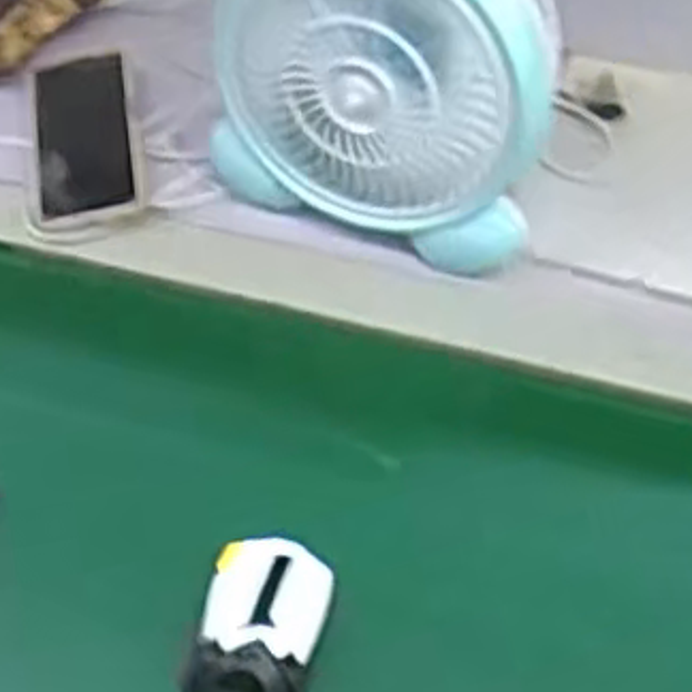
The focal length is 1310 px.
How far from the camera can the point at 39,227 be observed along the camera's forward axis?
92.3 centimetres

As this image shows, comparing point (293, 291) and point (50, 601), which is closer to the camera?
point (50, 601)

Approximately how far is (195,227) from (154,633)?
0.31m

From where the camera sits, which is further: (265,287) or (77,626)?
(265,287)

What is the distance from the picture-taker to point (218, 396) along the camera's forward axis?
2.613 feet

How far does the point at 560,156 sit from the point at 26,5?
1.420ft

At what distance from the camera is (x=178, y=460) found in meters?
0.79

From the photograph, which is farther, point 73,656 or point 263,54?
point 263,54

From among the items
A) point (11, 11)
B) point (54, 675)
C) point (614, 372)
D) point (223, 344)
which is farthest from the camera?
point (11, 11)

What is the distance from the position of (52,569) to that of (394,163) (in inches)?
13.03

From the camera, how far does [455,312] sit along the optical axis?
36.79 inches

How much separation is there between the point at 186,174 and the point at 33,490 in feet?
0.89

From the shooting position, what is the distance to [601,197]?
97.9 centimetres

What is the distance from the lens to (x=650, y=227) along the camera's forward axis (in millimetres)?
971

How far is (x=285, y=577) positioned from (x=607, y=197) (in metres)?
0.40

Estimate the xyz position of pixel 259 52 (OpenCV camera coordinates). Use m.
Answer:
(-0.055, -0.184, 0.830)

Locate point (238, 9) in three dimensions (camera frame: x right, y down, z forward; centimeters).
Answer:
(-6.7, -20.8, 82.0)

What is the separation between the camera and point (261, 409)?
0.81 metres

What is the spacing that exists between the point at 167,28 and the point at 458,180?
1.160 feet

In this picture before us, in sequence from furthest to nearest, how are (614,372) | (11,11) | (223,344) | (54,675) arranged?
1. (11,11)
2. (614,372)
3. (223,344)
4. (54,675)

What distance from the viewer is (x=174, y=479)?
2.565 ft

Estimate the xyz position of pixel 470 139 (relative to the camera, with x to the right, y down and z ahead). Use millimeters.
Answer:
(75, -125, 810)

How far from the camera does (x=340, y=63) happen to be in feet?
2.65
